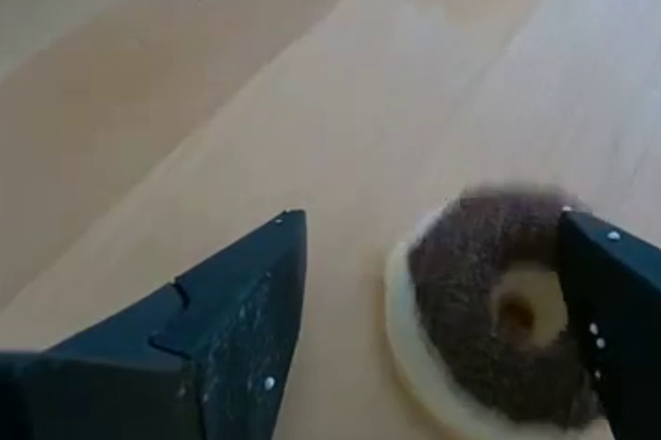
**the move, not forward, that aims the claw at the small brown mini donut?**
right 0.4 inches / down 0.5 inches

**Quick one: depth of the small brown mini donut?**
4.1 inches

